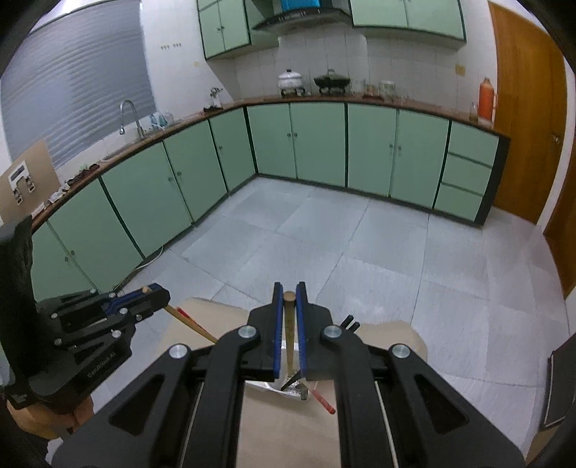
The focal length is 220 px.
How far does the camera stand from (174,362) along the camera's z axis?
60 mm

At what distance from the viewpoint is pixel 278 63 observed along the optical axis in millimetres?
1775

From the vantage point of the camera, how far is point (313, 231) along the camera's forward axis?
1.48 metres

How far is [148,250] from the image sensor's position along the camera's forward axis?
137.0 centimetres

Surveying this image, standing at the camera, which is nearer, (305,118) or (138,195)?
(138,195)

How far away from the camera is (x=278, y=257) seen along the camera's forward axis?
1.34 metres

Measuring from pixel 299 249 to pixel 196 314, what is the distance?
0.94 m

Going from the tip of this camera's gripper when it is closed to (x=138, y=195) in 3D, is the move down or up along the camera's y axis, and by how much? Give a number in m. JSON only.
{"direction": "up", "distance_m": 0.301}

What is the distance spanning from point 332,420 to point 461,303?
1.04 metres

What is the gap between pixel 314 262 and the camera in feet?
4.19

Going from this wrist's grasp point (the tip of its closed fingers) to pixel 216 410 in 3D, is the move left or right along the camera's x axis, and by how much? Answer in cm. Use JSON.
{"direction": "left", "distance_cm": 2.1}

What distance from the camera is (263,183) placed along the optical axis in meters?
2.11

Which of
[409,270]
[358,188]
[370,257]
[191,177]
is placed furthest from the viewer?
[358,188]

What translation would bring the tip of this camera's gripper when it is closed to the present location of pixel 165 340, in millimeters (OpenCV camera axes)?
(-300, 217, 305)

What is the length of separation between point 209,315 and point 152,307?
0.37 metres

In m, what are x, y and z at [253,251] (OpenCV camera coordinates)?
(-0.227, 0.096, 1.397)

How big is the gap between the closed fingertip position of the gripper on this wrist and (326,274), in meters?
1.10

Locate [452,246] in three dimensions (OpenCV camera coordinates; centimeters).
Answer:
(110.7, 6.6, 120.3)

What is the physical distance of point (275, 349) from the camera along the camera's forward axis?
76 mm

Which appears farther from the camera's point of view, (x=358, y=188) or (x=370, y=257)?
(x=358, y=188)

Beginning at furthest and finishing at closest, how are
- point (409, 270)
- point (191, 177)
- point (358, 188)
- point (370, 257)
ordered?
point (358, 188) → point (191, 177) → point (370, 257) → point (409, 270)

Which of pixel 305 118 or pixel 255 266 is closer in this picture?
pixel 255 266

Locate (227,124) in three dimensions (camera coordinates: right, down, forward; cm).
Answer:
(-52.5, -94.9, 166.6)

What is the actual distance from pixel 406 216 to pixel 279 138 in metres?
1.23

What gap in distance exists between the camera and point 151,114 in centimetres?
147.5

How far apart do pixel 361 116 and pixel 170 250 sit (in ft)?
5.53

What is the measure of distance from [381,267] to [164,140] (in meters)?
1.58
